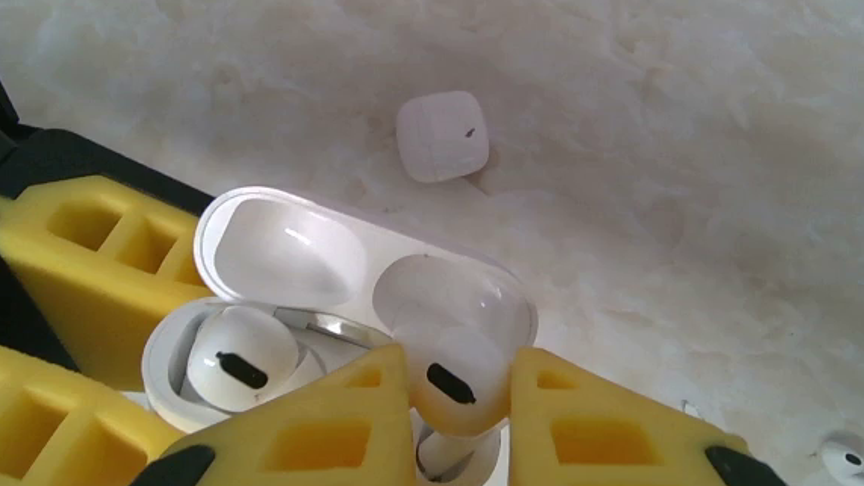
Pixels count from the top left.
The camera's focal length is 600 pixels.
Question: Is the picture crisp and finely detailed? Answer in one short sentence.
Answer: No, it looks somewhat soft and grainy.

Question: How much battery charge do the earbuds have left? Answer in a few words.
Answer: Can't tell from the photo.

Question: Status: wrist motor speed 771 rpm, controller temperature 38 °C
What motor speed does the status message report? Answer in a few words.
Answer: 771 rpm

Question: Does the closed white rounded-square case at (441, 133) measure wider than 0.08 m across? (yes/no)
Answer: No.

Question: What distance separates the closed white rounded-square case at (441, 133) from the camera? Report lengths in m.
Answer: 0.295

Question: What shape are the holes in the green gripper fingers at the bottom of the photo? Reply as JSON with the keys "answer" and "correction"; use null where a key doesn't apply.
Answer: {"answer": null, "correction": "The gripper fingers are yellow, not green."}

